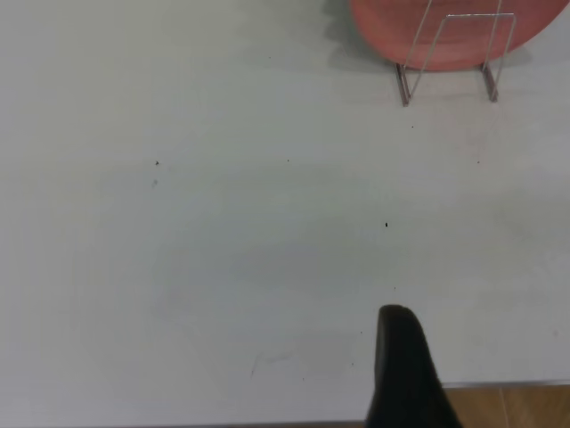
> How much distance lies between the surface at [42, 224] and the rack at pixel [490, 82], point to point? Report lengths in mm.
roughly 438 millimeters
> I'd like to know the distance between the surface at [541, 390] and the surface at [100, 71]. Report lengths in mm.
roughly 492 millimeters
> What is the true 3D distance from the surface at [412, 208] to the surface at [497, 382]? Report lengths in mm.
roughly 157 millimeters
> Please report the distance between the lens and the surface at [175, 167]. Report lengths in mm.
roughly 505 millimeters
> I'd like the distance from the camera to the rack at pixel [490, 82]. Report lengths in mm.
roughly 536 millimeters
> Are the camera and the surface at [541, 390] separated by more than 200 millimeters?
yes
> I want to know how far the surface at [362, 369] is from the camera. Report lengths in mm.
roughly 423 millimeters
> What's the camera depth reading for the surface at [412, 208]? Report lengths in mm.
roughly 482 millimeters
